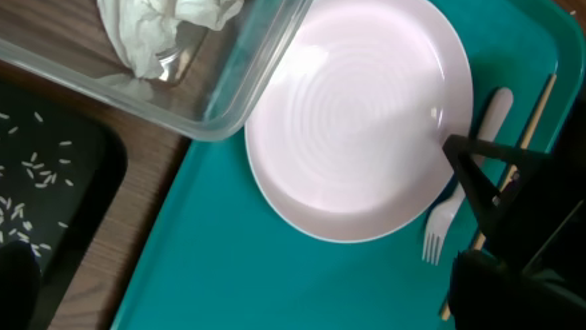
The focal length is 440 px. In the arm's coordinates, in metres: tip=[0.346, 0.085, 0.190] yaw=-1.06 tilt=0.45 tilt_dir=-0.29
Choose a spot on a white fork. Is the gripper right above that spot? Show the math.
White fork: at (441, 217)
Spot straight below the gripper: (143, 119)
Offset right in the picture: about 0.241 m
Offset up in the picture: about -0.092 m
Picture right, in the arm's axes = (cos(yaw), sin(yaw)) = (cos(-1.06), sin(-1.06)) = (0.489, -0.872)
Picture up, in the arm's axes = (-sin(yaw), cos(yaw)) = (0.872, 0.489)
Move = offset right * picture right + offset up * picture up = 0.241 * (0.489, -0.872) + (-0.092) * (0.872, 0.489) = (0.038, -0.255) m
Target = tip + move = (0.346, 0.085) + (0.038, -0.255) = (0.384, -0.170) m
Distance to move = sqrt(0.038^2 + (-0.255)^2) = 0.258 m
Lined up (within 0.02 m)? 0.258 >= 0.02, so no
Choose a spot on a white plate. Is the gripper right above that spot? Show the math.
White plate: at (365, 104)
Spot straight below the gripper: (143, 119)
Offset right in the picture: about 0.162 m
Offset up in the picture: about 0.005 m
Picture right, in the arm's axes = (cos(yaw), sin(yaw)) = (cos(-1.06), sin(-1.06)) = (0.489, -0.872)
Picture up, in the arm's axes = (-sin(yaw), cos(yaw)) = (0.872, 0.489)
Move = offset right * picture right + offset up * picture up = 0.162 * (0.489, -0.872) + 0.005 * (0.872, 0.489) = (0.084, -0.139) m
Target = tip + move = (0.346, 0.085) + (0.084, -0.139) = (0.430, -0.054) m
Distance to move = sqrt(0.084^2 + (-0.139)^2) = 0.162 m
Lined up (within 0.02 m)? 0.162 >= 0.02, so no
